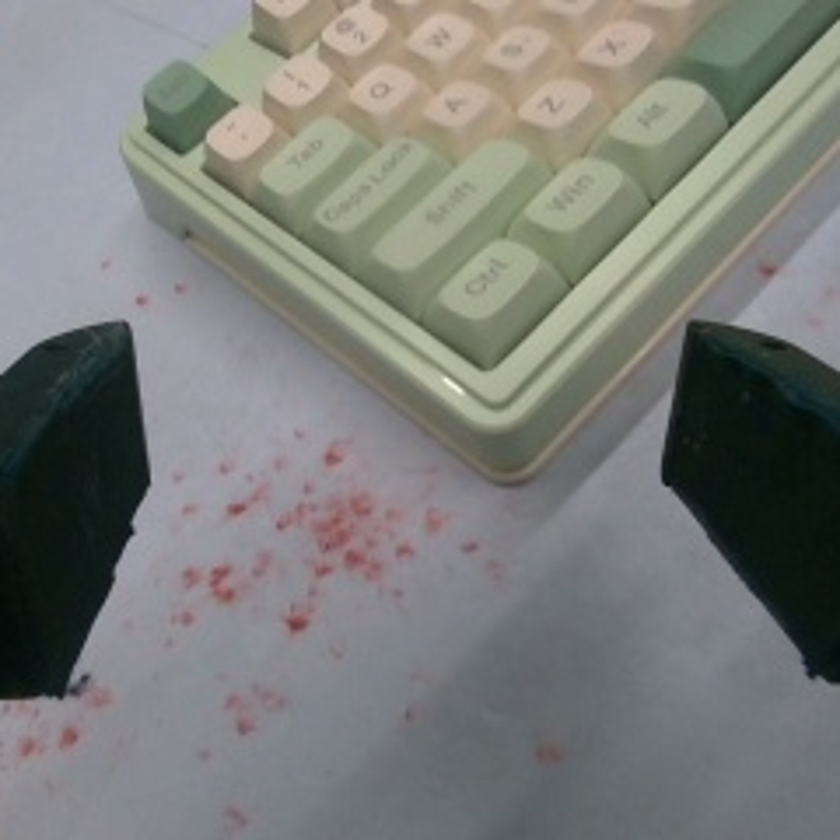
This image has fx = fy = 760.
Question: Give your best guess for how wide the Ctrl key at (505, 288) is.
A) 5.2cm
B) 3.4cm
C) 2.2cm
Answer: C) 2.2cm

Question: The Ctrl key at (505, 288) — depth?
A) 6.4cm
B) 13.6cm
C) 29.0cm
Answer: B) 13.6cm

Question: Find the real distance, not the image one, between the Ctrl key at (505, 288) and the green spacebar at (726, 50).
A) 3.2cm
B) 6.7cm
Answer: B) 6.7cm

